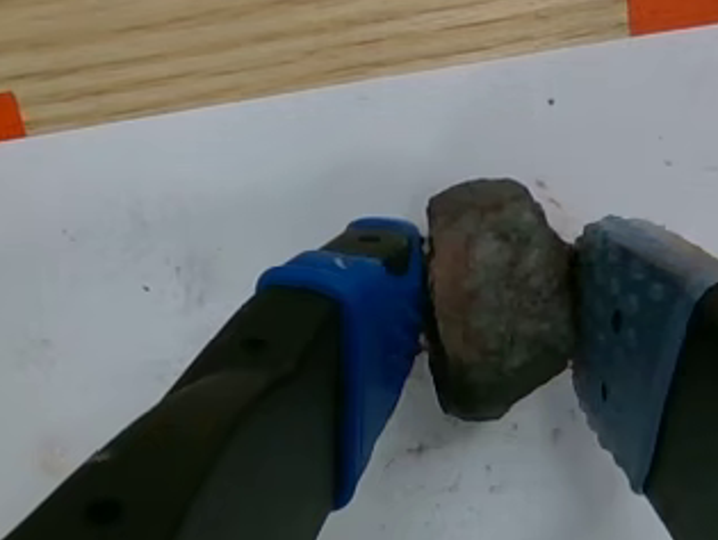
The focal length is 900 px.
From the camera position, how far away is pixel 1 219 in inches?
4.72

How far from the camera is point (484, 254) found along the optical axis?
12.1 cm

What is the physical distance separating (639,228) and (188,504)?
0.244ft

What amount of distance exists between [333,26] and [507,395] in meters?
0.055

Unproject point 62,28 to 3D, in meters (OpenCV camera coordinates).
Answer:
(-0.038, -0.031, 0.117)

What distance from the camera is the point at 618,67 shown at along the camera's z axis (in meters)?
0.116

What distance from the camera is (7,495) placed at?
4.90 inches

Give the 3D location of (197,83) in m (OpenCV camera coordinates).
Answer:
(-0.021, -0.024, 0.117)

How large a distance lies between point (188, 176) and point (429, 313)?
0.126ft

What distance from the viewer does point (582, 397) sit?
13.1 cm

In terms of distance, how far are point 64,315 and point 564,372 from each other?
0.067m

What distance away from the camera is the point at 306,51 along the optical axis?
11.7 centimetres

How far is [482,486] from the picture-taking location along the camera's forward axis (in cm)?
12.3

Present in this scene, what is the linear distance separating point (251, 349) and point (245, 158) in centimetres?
2.8

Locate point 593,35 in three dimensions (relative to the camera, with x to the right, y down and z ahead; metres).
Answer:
(0.031, -0.031, 0.116)

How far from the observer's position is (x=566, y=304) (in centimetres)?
12.6

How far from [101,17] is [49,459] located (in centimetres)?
5.9

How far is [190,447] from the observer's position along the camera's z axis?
0.085 meters
